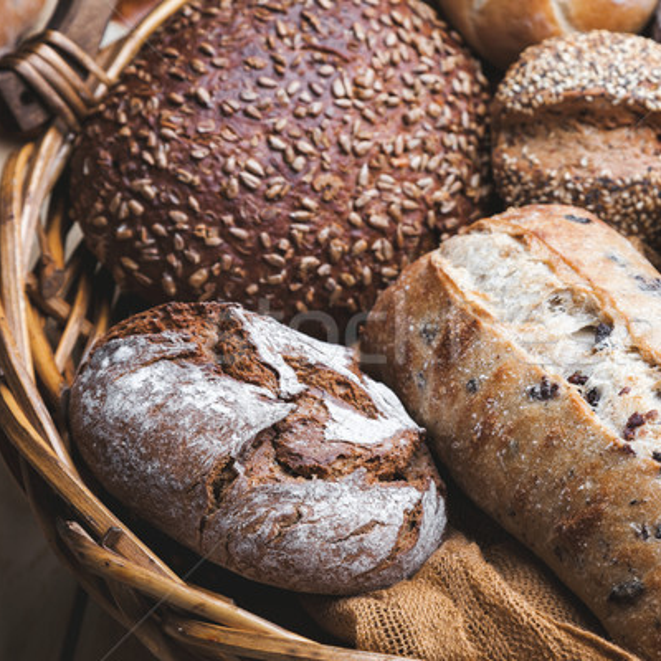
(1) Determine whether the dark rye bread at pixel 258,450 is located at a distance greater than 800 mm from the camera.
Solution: No.
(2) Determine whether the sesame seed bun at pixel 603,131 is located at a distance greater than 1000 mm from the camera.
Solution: No.
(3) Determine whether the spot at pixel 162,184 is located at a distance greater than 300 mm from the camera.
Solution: Yes.
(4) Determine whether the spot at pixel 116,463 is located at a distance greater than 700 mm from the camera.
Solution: No.
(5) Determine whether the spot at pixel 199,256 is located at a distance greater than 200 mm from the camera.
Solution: Yes.
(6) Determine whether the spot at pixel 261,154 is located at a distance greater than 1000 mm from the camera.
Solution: No.
